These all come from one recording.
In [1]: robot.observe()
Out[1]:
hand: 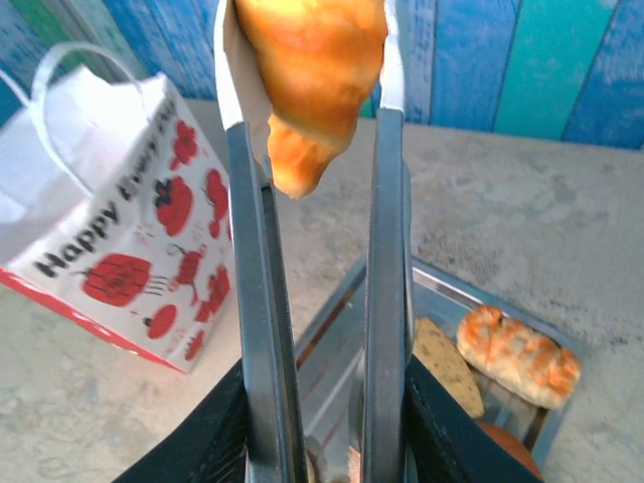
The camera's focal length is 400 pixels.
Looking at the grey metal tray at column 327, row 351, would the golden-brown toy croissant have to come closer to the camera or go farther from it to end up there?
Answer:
farther
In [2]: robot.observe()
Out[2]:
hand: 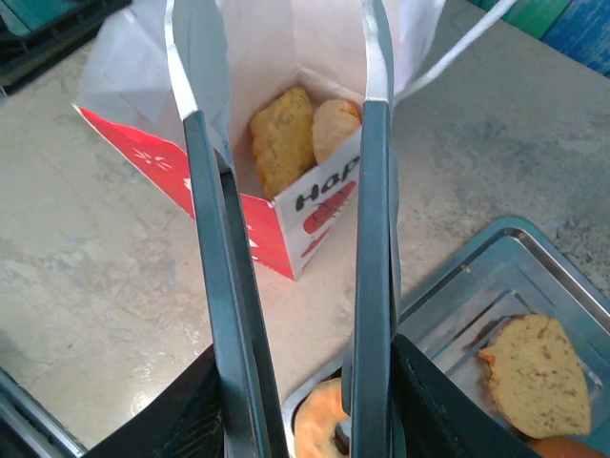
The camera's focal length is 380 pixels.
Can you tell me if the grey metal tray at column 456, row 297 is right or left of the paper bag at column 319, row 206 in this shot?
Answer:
right
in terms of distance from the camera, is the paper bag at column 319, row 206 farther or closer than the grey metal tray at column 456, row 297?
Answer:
closer
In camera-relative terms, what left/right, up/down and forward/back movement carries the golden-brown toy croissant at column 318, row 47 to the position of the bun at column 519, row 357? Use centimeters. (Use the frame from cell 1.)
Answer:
right 18.4cm / down 17.5cm / forward 22.8cm
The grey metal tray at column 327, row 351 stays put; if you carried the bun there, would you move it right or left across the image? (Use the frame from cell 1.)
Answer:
left
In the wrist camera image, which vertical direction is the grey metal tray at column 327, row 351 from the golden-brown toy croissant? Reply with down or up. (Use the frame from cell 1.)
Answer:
down
